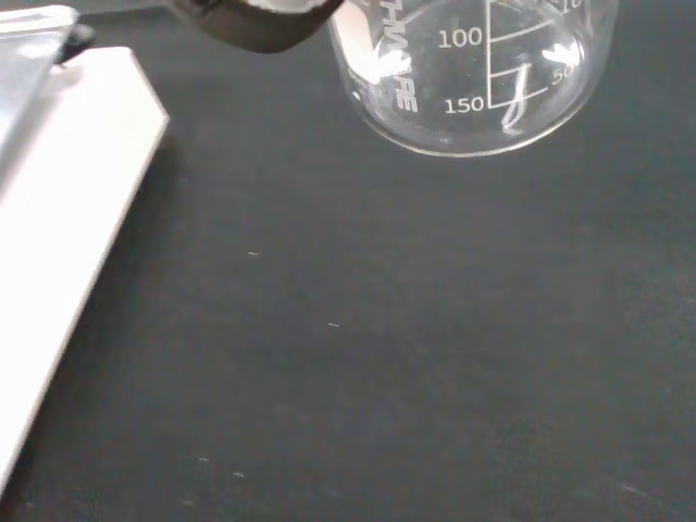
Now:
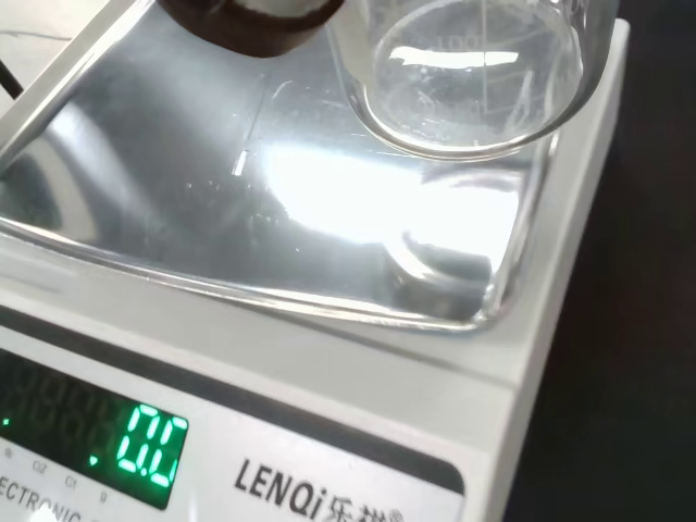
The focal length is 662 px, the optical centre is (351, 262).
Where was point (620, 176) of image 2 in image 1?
[166, 151]
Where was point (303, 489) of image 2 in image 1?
out of view
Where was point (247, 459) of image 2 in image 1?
out of view
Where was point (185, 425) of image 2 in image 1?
out of view
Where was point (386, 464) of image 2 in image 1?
out of view
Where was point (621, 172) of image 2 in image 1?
[167, 148]
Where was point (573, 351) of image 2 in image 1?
[110, 275]
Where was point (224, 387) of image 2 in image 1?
out of view
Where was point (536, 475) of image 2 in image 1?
[68, 360]
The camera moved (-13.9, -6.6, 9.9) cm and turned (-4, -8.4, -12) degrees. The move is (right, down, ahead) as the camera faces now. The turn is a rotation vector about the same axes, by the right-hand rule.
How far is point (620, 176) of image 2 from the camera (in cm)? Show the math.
Same point in image 1: (166, 151)
Lens distortion: small
Without the rotation = (166, 151) rotated by (4, 8.4, 12) degrees = (296, 81)
Shift in x = 296 - 620 = -324 px
Pixels from centre = 296 - 351 = -55 px
Depth = (focal length * move right - pixels from centre * move ahead) / shift = (662 * (-13.9) - (-55) * 9.9) / (-324) = (-9201.8 - (-544.5)) / (-324) = -8657.3 / (-324) = 26.7 cm
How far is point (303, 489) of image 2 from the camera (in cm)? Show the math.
Same point in image 1: out of view, so can't triangulate
Depth ≈ 16.8 cm
